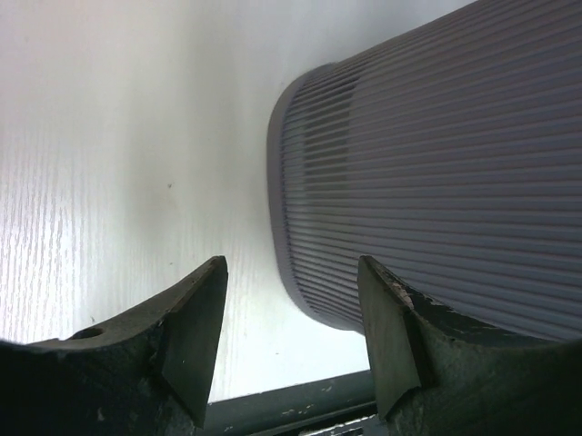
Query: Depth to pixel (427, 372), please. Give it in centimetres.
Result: 7.1 centimetres, roughly.
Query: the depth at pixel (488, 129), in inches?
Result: 6.4 inches or so.
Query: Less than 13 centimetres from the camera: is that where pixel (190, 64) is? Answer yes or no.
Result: No
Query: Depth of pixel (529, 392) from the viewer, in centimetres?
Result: It's roughly 4.5 centimetres from the lens.
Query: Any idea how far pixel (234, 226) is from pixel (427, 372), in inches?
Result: approx 9.2 inches
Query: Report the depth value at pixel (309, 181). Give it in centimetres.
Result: About 26.4 centimetres from the camera.
